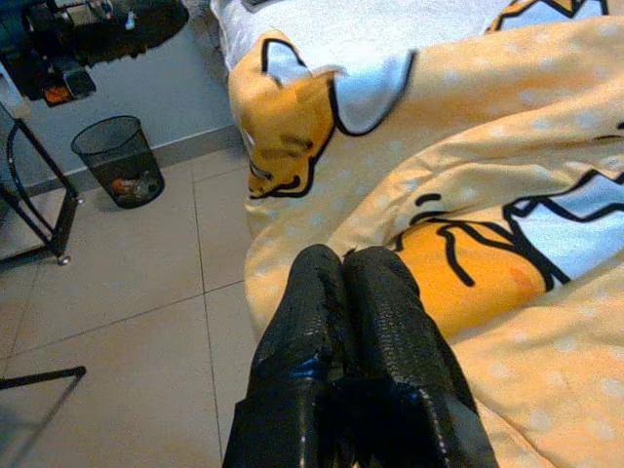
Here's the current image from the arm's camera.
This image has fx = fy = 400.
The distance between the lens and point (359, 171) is 0.320 metres.
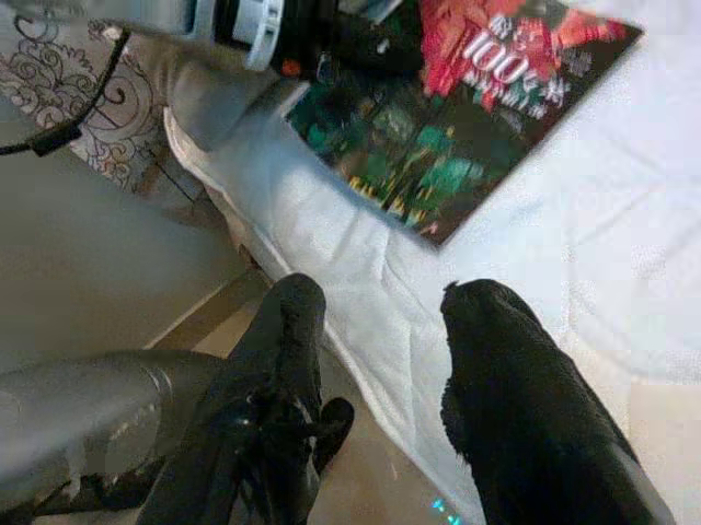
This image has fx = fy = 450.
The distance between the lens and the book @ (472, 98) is 0.292 metres.
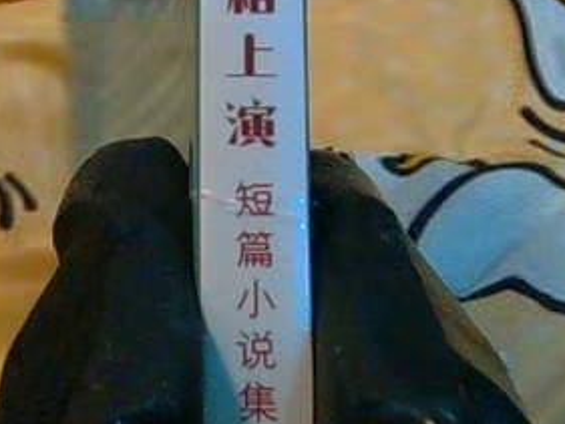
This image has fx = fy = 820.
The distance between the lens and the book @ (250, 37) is 0.074 metres.
